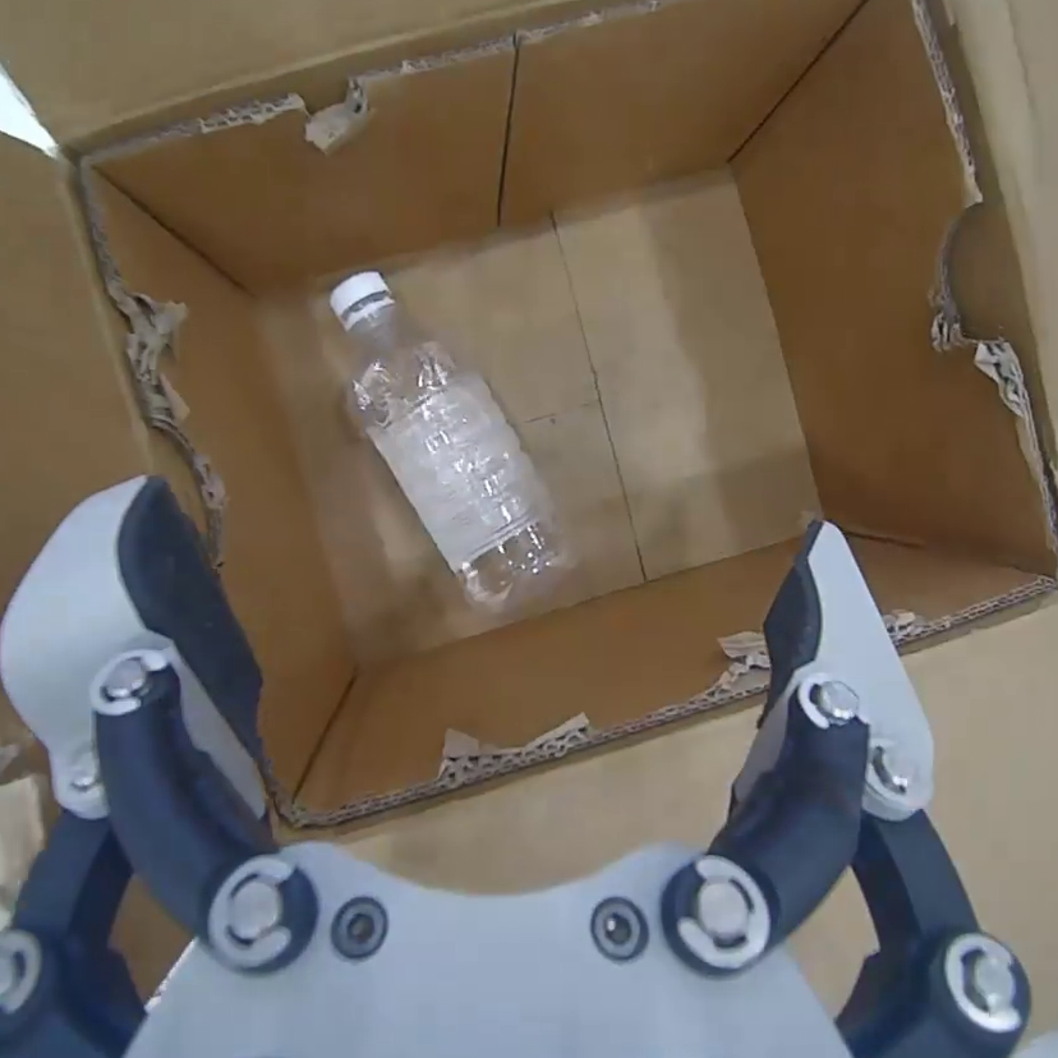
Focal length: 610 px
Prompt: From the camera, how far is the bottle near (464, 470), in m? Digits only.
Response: 0.303

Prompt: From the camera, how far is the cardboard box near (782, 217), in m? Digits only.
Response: 0.318

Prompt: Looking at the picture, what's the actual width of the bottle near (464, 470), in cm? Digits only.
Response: 6.4

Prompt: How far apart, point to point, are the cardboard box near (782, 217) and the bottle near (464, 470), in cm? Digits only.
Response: 21.6

